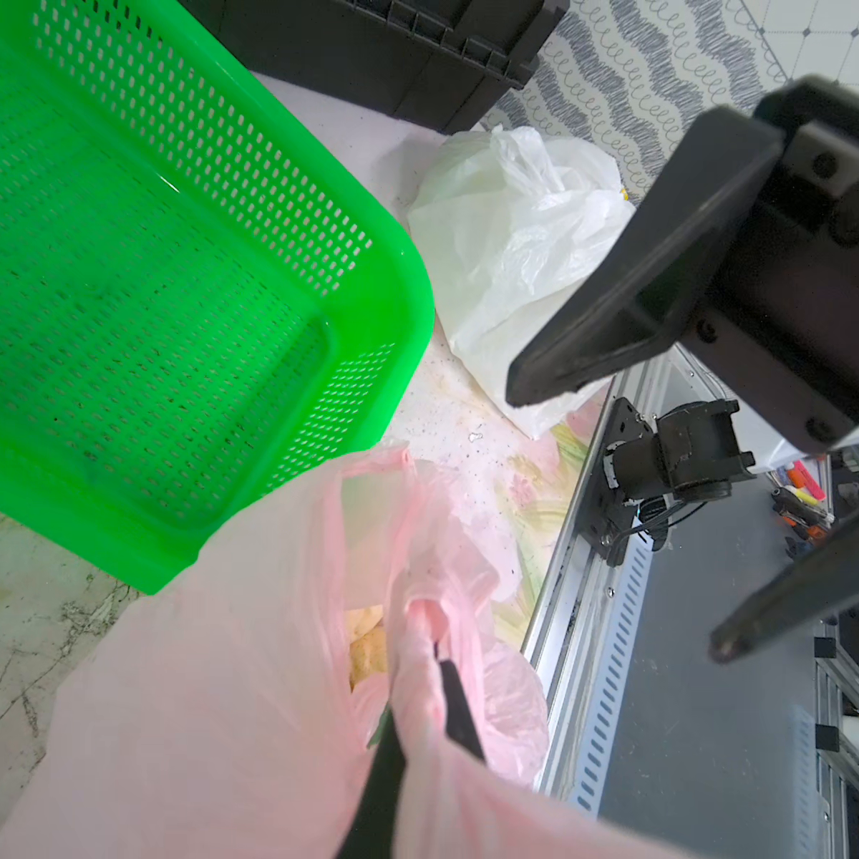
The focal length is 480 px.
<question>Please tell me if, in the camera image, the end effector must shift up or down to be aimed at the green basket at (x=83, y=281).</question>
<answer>Up.</answer>
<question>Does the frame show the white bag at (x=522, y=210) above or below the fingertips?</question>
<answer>Above.</answer>
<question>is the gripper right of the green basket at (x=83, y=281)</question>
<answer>Yes.</answer>
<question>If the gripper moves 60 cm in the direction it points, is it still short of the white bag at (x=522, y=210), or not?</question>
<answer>No.</answer>
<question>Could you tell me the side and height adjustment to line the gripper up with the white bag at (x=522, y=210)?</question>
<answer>Right by 8 cm and up by 5 cm.</answer>
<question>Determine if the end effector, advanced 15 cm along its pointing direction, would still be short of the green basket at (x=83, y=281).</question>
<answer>Yes.</answer>
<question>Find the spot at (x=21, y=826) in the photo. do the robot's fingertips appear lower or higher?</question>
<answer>Higher.</answer>
